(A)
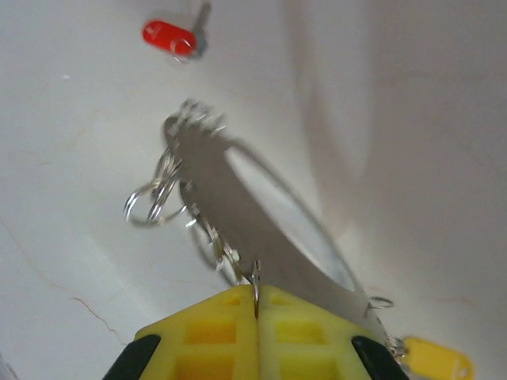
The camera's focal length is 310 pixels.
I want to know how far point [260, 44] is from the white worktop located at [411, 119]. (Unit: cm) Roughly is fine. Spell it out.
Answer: thirteen centimetres
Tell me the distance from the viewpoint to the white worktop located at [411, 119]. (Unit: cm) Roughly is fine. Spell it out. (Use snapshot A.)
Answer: twenty-three centimetres
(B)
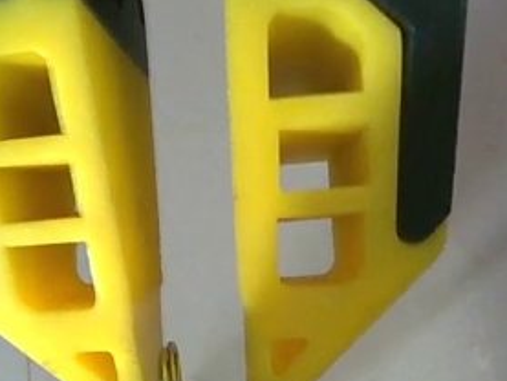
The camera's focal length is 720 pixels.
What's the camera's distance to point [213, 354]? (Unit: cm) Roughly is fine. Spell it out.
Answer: twenty-eight centimetres
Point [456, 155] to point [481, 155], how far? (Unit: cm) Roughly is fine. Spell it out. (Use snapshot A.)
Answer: two centimetres
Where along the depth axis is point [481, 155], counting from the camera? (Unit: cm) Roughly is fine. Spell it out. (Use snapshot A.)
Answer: twenty-two centimetres
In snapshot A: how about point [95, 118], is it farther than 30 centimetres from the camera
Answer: no
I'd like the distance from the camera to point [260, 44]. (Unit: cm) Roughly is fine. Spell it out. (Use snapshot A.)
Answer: twenty-five centimetres
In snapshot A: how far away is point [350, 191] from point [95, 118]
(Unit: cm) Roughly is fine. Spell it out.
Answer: twenty-one centimetres
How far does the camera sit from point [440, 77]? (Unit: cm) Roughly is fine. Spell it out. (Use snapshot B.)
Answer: eight centimetres
